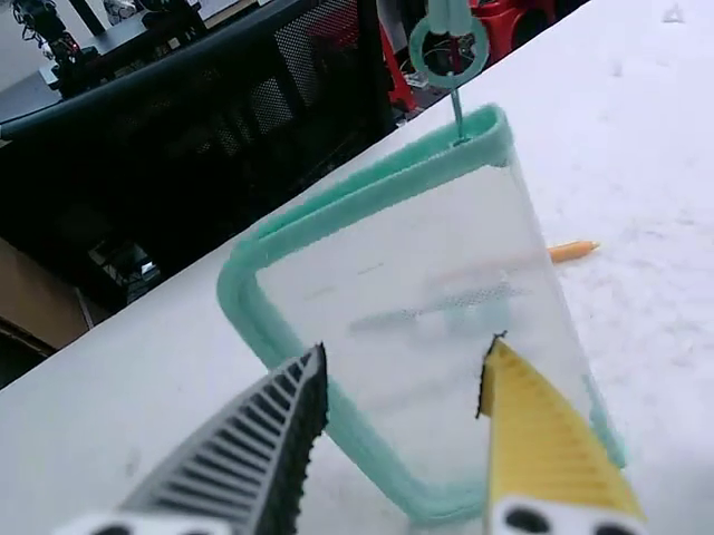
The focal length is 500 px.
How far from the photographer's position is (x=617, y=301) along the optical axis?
39.0 centimetres

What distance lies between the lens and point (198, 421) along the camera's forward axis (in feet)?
1.48

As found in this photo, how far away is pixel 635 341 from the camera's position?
14.24 inches

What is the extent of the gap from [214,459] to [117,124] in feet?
1.88

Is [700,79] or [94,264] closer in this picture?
[700,79]

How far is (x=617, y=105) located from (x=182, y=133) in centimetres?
51.2

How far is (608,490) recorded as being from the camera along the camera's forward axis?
0.277 feet

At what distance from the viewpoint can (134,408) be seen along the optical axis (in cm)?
49.0

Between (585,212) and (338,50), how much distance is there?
390mm

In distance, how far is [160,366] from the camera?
1.706 feet

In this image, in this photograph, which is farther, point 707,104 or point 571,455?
point 707,104

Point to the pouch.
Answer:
(368, 195)

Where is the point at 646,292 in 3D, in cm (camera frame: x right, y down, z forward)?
(22.1, 1.8, 38.7)

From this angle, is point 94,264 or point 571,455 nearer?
point 571,455

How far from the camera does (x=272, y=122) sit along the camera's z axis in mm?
694

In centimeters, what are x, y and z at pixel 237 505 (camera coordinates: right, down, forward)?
(-2.0, 3.9, 8.3)

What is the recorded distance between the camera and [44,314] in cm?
131.8

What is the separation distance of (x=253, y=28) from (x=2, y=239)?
4.295 feet
